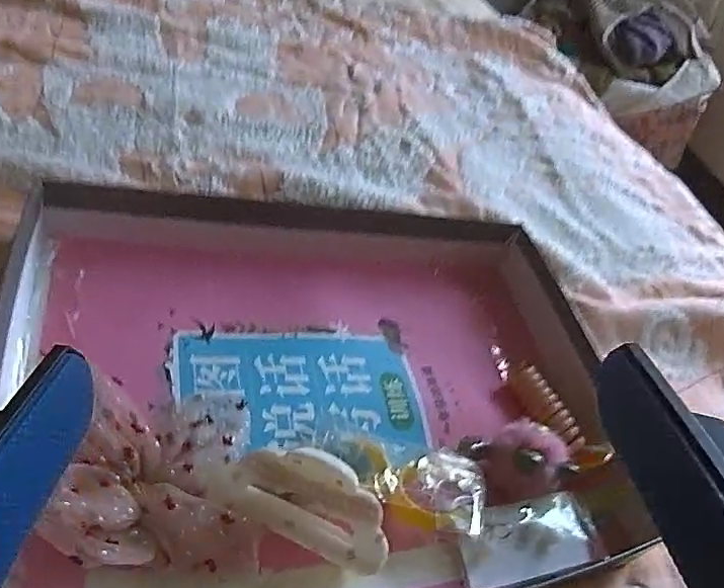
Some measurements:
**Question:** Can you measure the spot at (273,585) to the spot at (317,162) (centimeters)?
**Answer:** Around 30.0 cm.

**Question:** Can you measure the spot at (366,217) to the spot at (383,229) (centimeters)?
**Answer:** Around 1.4 cm.

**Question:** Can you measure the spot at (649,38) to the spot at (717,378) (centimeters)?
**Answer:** Around 124.3 cm.

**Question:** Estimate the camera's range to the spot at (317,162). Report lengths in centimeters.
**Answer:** It's about 44.3 cm away.

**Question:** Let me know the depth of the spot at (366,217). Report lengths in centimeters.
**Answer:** 37.2 cm.

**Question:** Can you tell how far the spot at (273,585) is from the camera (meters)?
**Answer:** I'd estimate 0.233 m.

